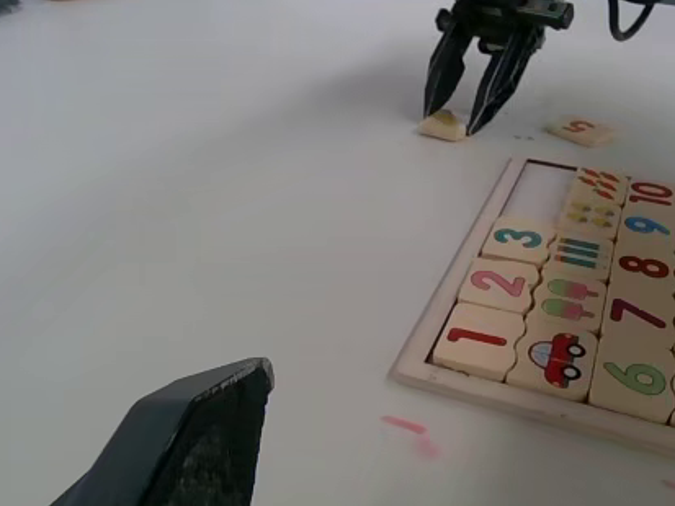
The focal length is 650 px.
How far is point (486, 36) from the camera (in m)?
0.400
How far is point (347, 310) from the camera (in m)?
0.253
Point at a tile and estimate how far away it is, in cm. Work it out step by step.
Location: (479, 338)
Opposite edges: (443, 330), (516, 350)
Apparent size = √((516 - 443)² + (350 - 330)²) = 76 px
True size ≈ 2.8 cm
Depth = focal length × true size / apparent size = 650 × 2.8 / 76 = 23.9 cm
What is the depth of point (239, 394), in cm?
8.7
